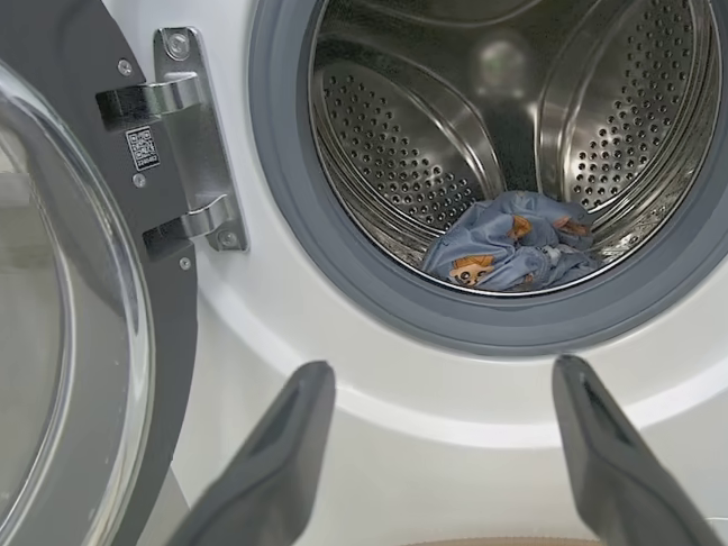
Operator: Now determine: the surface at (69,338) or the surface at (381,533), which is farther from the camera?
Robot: The surface at (381,533) is further away.
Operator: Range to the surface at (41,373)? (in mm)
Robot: It's roughly 269 millimetres from the lens.
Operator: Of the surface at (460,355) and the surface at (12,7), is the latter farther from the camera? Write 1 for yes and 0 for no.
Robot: 0
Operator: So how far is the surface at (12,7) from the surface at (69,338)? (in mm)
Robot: Roughly 143 millimetres in a straight line.
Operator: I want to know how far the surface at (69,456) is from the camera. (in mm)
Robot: Looks like 282 millimetres.
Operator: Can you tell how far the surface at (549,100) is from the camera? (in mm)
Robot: It's 627 millimetres away.
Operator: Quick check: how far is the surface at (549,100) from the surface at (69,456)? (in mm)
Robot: 577 millimetres
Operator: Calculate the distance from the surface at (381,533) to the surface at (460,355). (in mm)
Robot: Somewhere around 199 millimetres.
